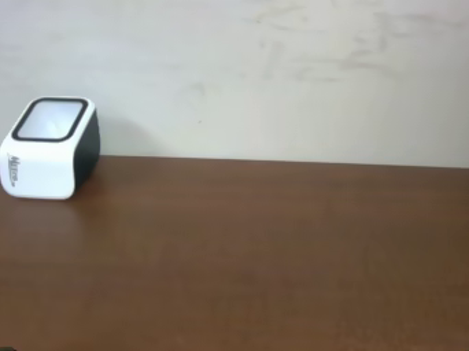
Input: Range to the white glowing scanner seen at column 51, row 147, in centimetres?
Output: ~49.9 cm
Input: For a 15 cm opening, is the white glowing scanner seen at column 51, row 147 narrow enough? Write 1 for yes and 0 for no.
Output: 1
